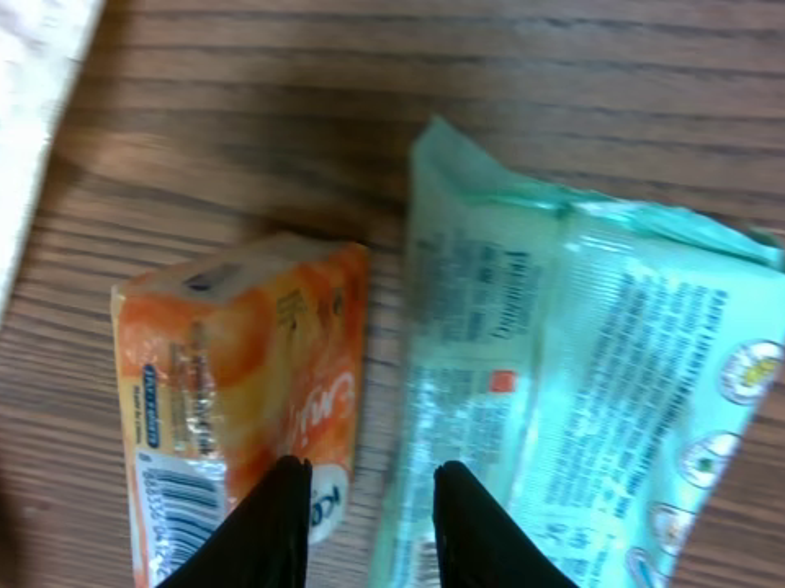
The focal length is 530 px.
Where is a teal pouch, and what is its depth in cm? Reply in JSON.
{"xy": [594, 410], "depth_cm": 10.9}
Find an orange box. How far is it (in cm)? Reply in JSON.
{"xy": [242, 384], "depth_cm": 8.4}
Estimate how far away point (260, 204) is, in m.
0.127
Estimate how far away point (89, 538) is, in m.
0.164
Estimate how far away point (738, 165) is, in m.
0.114
